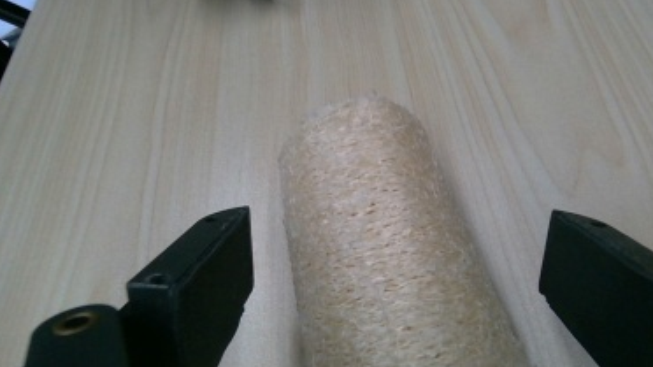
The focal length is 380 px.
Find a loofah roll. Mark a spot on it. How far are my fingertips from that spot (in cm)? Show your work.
Where the fingertips would meet: at (389, 229), depth ≈ 11.2 cm
Loofah roll: at (413, 346), depth ≈ 7.1 cm
Forward = object depth - fingertip depth = 7.1 - 11.2 = -4.1 cm
Right of the fingertips ≈ 0.1 cm
Down from the fingertips ≈ 1.9 cm
Distance = √(forward² + right² + down²) = √((-4.1)² + 0.1² + 1.9²) = 4.5 cm
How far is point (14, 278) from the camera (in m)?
0.136
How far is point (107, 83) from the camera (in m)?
0.174
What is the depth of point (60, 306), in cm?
12.9
